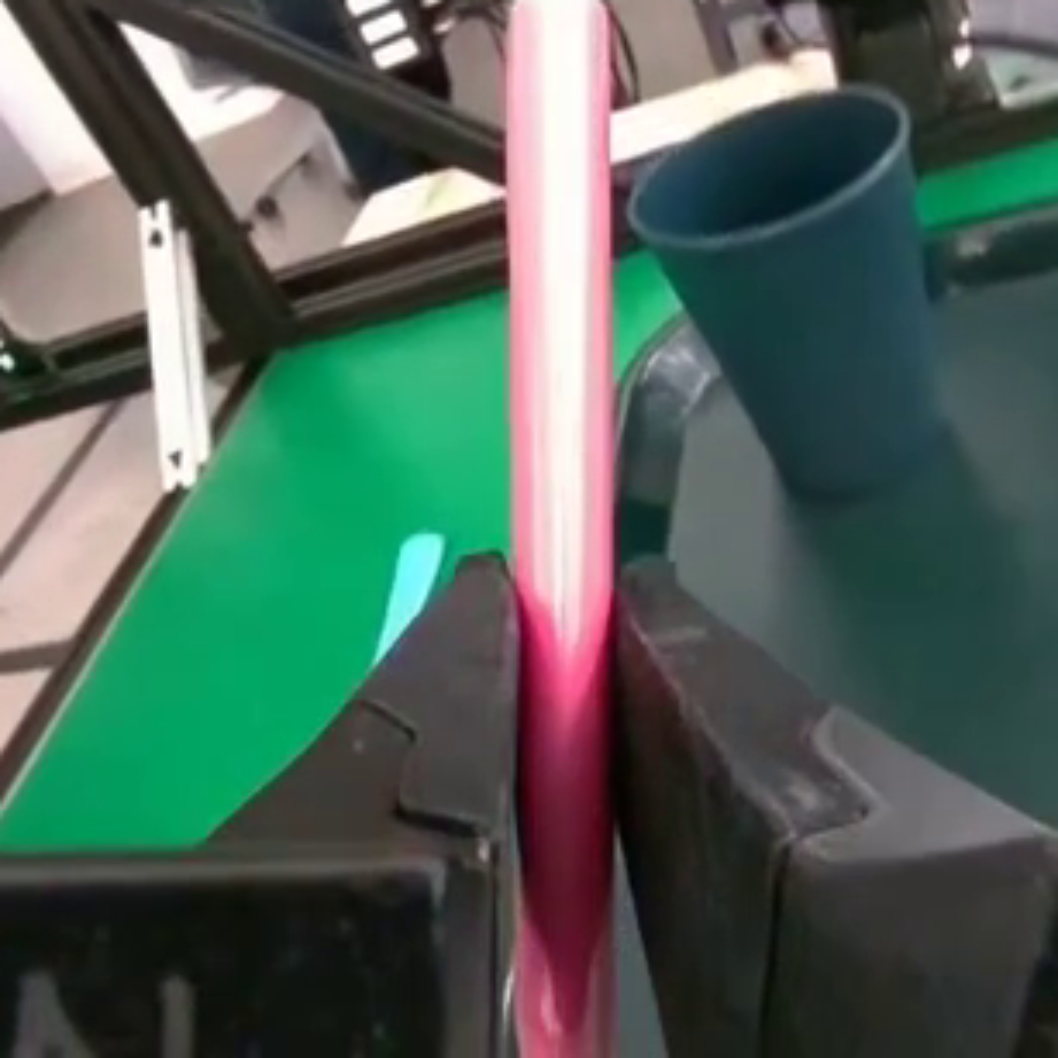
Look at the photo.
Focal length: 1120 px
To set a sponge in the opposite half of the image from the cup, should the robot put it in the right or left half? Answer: left
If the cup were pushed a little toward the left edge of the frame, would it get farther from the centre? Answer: no
